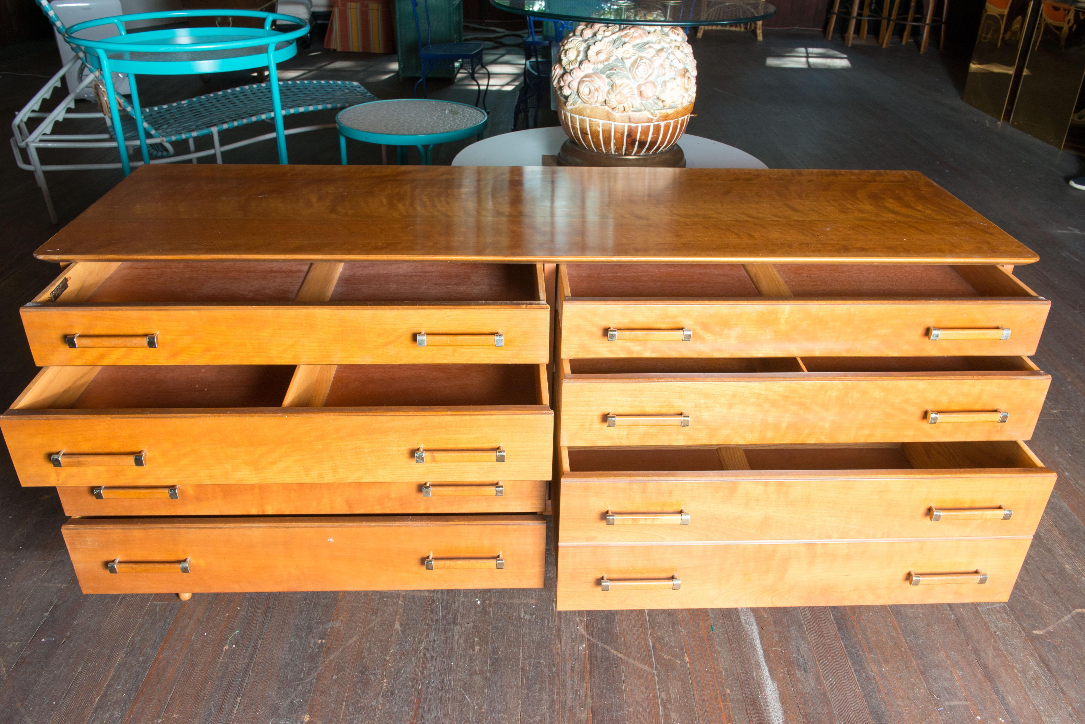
Give me the range from the camera to the white round table at (555, 137). Answer: 9.5 feet
What's the distance between the wooden dresser top at (537, 217) and the wooden drawer front at (287, 333)? Answer: 1.7 feet
How far into the scene is the wooden dresser top, counting from the camera? Answer: 6.8 feet
Range to the open wooden drawer at (291, 313)? Answer: 6.3 feet
